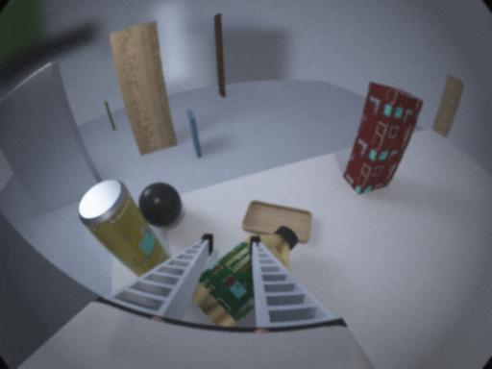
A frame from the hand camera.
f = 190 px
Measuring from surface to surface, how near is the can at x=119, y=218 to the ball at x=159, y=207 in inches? 1.0 inches
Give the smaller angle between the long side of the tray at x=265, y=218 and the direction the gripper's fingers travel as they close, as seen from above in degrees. 16°
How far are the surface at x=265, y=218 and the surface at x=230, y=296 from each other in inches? 5.8 inches
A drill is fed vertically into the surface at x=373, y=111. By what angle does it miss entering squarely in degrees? 90°
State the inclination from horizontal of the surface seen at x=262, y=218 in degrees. 0°
